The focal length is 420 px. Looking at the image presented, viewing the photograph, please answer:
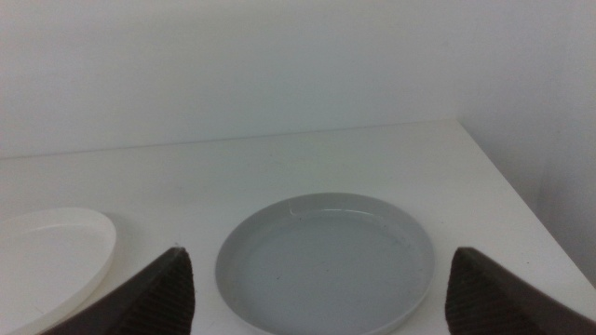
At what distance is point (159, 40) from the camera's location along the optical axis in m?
0.581

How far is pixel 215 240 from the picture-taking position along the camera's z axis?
0.423 m

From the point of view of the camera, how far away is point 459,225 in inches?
16.22

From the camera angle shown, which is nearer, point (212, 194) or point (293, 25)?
point (212, 194)

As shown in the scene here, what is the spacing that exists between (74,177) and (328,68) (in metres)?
0.376

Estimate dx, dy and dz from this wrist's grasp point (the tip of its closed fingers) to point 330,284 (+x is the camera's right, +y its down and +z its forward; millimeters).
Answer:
(20, 67, 233)

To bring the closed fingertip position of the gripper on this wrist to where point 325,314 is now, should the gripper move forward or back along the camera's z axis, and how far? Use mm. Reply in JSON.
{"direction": "forward", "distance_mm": 205}

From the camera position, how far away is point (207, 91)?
617mm

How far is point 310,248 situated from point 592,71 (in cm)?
42.8

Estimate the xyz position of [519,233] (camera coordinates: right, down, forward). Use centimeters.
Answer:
(20.6, 6.2, 39.6)

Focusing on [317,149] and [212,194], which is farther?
[317,149]

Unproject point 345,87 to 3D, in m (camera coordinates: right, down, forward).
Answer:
(0.068, -0.114, 0.612)

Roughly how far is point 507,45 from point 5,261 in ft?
2.148

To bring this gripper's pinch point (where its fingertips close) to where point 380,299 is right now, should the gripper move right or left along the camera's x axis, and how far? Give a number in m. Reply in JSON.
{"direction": "right", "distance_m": 0.058}

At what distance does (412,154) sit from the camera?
552 millimetres

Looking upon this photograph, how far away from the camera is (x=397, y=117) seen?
63.5 centimetres

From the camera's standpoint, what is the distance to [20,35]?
0.581m

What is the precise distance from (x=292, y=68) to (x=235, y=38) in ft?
0.292

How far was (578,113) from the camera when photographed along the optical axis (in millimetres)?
562

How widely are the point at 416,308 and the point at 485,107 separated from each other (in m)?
0.406

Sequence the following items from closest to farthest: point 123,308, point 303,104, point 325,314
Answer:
point 123,308 < point 325,314 < point 303,104

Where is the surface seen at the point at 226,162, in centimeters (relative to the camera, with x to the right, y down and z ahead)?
(-9.7, -0.6, 57.2)

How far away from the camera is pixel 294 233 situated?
414mm

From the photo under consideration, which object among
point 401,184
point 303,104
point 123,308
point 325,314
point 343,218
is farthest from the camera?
point 303,104

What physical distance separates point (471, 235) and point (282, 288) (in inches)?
7.30

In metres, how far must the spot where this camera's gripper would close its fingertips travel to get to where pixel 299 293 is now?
0.237

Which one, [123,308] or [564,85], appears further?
[564,85]
